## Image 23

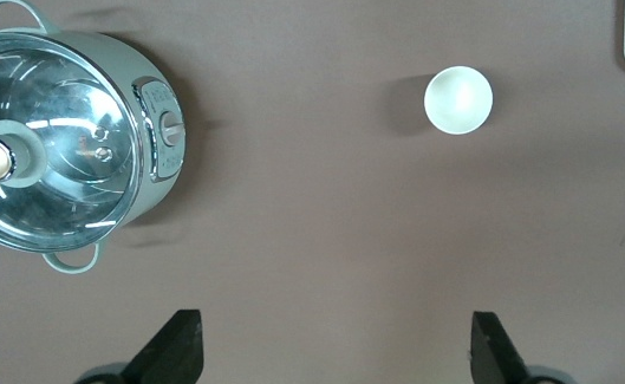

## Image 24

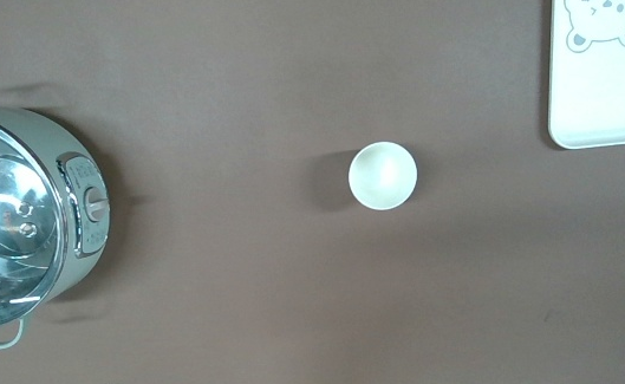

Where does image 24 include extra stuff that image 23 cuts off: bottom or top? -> Top
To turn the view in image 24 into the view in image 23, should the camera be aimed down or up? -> Down
